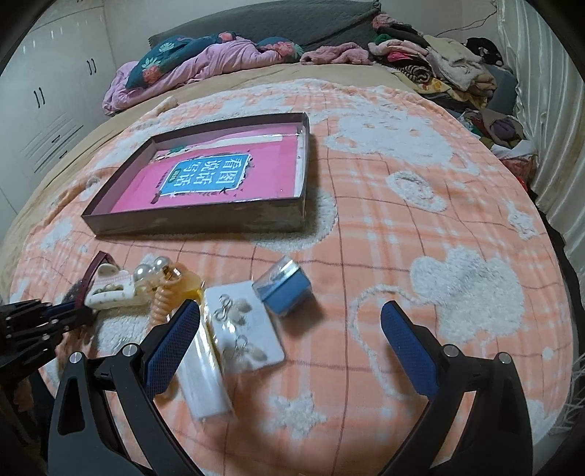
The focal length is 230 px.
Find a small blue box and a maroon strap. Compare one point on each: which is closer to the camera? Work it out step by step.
Small blue box: pixel (283, 286), depth ~ 13.5 cm
Maroon strap: pixel (102, 256), depth ~ 17.7 cm
Depths: 13.5 < 17.7
Closer: small blue box
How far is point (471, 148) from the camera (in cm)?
29.3
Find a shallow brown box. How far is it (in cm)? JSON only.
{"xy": [260, 214], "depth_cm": 19.0}
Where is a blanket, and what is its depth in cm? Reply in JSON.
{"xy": [417, 217], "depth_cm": 20.3}
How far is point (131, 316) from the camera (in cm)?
16.6
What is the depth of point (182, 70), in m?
1.02
